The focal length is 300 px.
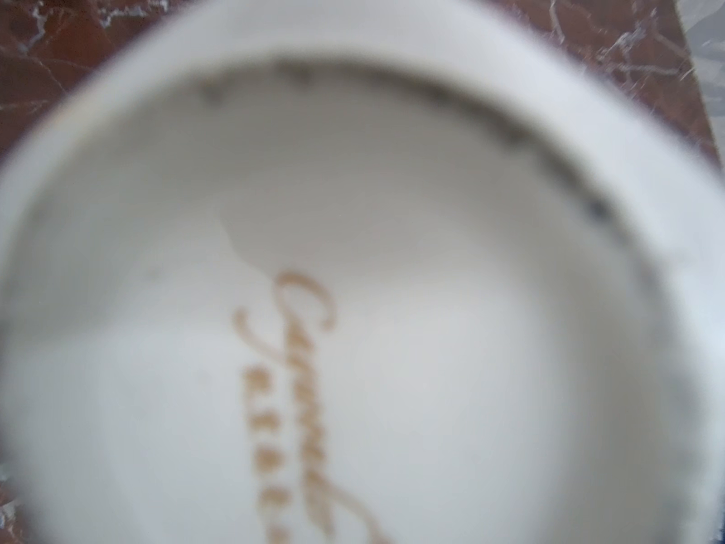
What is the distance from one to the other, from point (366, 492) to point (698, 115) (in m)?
0.677

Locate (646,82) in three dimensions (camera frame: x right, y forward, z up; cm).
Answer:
(37.7, 42.1, 23.5)

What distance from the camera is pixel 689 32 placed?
509 mm

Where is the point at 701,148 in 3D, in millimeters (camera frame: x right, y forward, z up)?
(478, 452, 164)

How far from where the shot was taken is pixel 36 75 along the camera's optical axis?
6.86 inches

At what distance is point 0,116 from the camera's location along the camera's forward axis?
16.6cm

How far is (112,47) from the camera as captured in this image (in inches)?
7.53

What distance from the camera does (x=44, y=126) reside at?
173 millimetres

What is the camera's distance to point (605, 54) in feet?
1.297

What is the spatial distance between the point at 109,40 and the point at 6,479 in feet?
0.807

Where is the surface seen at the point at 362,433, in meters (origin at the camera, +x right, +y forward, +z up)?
(0.000, 0.091, -0.045)

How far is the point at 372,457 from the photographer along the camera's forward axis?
9.1cm

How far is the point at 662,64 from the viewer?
0.441 m

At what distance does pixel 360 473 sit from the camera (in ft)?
0.237
